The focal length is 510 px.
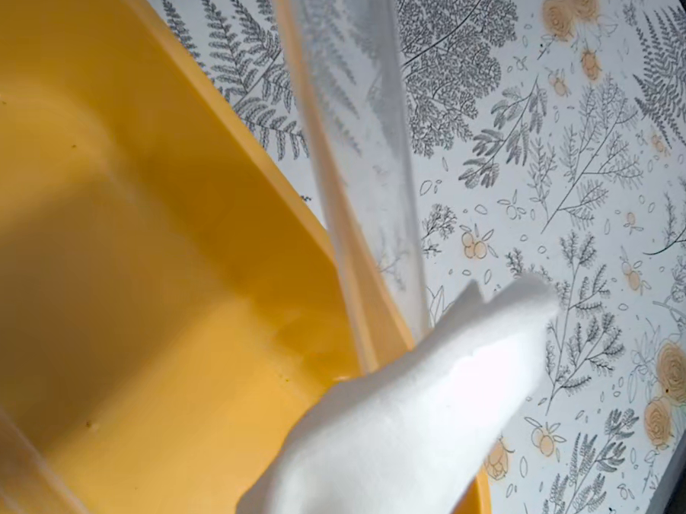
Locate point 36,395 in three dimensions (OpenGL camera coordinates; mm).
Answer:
(-101, -43, -164)

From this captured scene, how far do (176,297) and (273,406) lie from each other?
5.5 cm

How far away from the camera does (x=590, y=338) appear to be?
311mm

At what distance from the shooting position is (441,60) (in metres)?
0.31

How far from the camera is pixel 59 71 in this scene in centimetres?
18.2

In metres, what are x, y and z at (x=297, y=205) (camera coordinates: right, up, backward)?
(-0.014, 0.014, -0.160)

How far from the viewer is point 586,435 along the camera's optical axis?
0.29m

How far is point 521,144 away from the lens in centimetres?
32.5

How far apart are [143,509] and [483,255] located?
0.668 ft

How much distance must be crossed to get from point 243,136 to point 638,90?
36.6 cm

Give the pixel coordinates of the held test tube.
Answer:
(341, 102)

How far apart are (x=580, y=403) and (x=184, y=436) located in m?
0.23

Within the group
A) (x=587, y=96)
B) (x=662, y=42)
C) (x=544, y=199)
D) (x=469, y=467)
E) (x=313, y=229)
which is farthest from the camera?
(x=662, y=42)

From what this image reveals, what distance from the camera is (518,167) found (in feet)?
1.04

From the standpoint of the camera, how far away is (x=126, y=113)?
18.3 cm

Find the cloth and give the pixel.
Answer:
[400, 442]

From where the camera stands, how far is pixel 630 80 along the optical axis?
0.40m

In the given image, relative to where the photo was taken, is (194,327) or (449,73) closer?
(194,327)

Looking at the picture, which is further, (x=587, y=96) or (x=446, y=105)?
(x=587, y=96)
